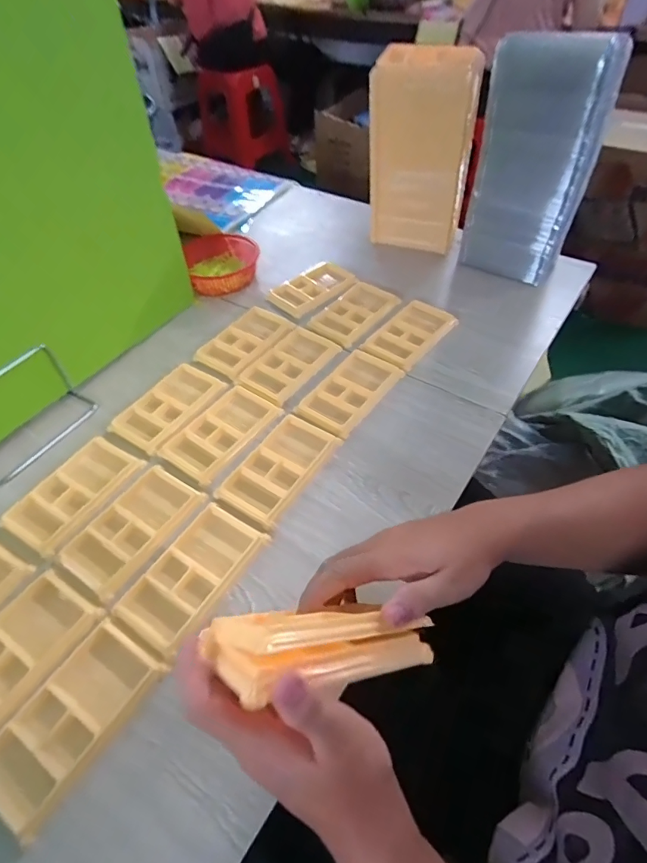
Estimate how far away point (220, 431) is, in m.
0.569
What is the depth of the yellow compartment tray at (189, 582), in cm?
44.6
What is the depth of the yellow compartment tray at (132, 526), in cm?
49.3
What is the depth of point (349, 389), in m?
0.603
